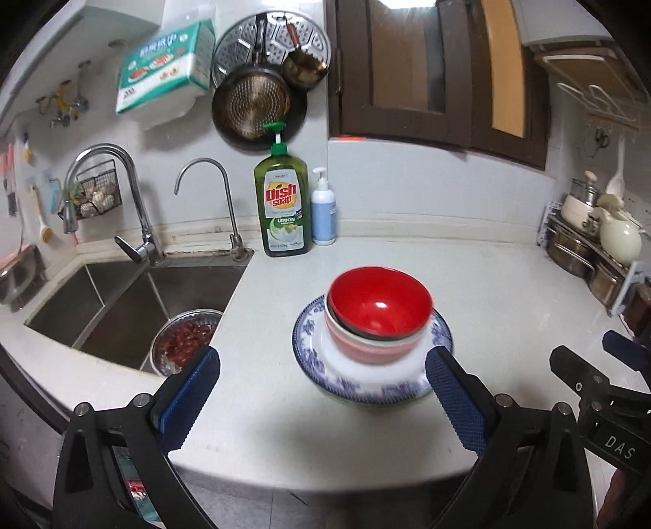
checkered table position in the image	checkered table not found
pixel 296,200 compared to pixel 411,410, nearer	pixel 411,410
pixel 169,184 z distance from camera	572 millimetres
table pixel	488,285
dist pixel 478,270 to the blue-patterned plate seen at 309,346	427 millimetres
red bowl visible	yes
